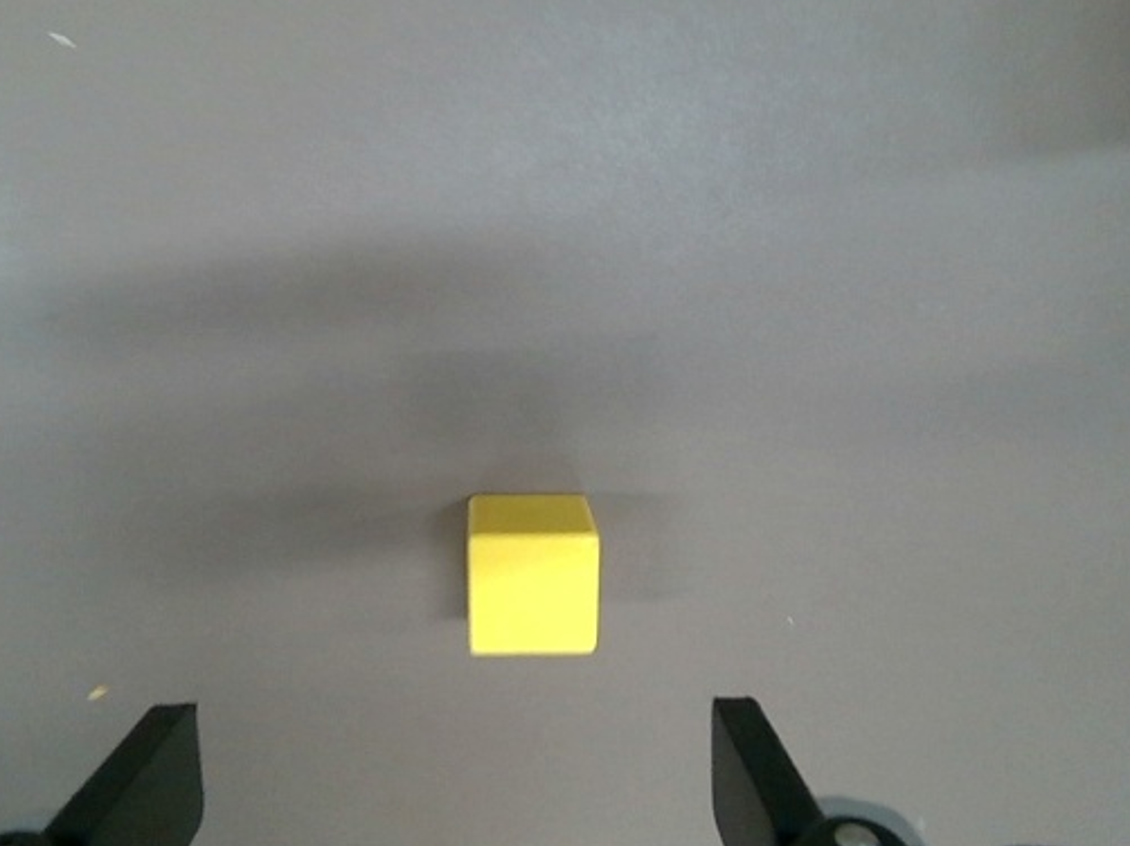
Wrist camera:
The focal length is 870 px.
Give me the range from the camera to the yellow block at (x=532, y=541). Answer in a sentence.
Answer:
The range from the camera to the yellow block at (x=532, y=541) is 0.325m.
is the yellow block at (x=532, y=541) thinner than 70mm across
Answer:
Yes
